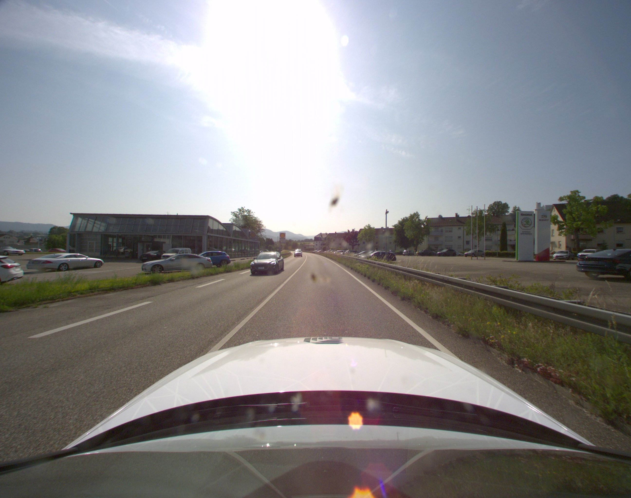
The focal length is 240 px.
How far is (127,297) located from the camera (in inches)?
342

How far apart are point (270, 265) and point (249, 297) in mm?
8300

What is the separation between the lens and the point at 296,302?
7.03m

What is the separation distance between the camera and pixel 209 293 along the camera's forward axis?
9.13 metres

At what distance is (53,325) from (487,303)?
31.0 feet

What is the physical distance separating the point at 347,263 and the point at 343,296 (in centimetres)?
1345

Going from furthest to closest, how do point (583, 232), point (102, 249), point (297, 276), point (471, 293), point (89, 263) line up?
point (583, 232) → point (102, 249) → point (89, 263) → point (297, 276) → point (471, 293)

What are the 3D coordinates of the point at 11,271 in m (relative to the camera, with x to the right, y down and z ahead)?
(-13.94, 1.09, 10.67)

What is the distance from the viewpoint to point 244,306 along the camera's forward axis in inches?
264

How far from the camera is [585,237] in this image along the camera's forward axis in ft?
154

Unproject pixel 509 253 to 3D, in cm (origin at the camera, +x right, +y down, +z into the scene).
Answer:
(4389, 123, 5467)

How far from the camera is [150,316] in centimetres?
591

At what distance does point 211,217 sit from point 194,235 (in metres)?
3.80

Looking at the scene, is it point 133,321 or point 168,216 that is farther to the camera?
point 168,216

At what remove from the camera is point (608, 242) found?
1820 inches

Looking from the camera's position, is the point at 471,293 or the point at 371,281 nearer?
the point at 471,293

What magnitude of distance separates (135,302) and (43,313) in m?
1.99

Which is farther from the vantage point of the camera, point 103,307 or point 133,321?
point 103,307

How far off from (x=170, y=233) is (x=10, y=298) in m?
31.3

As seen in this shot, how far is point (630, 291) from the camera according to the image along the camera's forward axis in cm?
860

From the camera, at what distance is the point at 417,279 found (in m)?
8.04

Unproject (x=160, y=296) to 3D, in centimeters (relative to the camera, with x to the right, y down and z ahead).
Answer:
(-585, 178, 868)

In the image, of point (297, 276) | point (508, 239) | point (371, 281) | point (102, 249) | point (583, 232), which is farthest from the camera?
point (508, 239)
